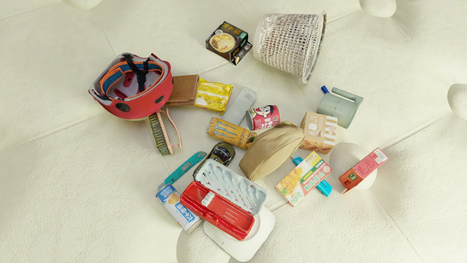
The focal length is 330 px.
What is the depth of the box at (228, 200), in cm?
89.2
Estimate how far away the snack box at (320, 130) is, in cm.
100.9
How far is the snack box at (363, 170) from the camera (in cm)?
94.6
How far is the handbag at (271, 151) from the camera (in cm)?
91.1
